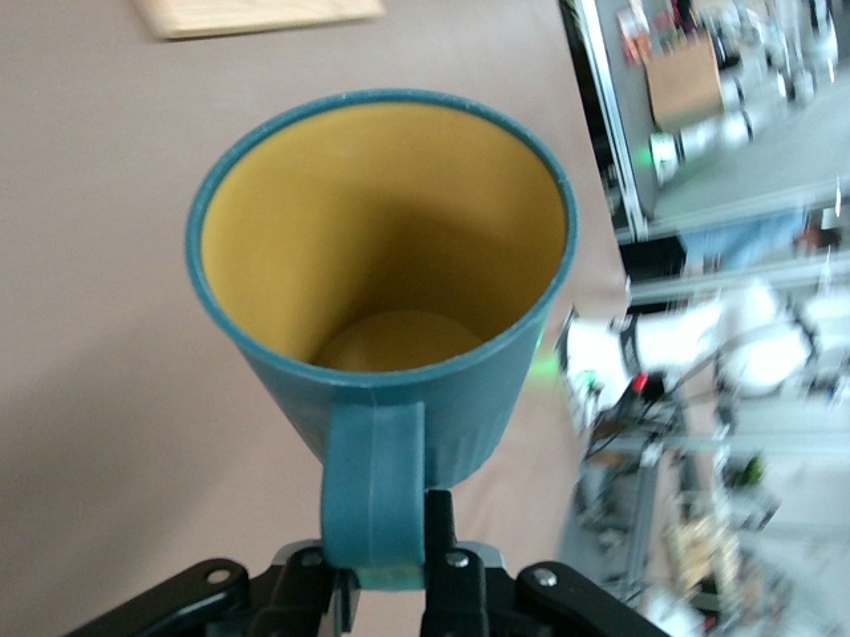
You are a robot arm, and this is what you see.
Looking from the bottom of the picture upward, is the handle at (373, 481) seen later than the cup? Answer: no
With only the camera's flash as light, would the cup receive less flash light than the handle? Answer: yes
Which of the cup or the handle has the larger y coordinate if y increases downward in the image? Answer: the handle
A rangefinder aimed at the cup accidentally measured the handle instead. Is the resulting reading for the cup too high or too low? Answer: too low
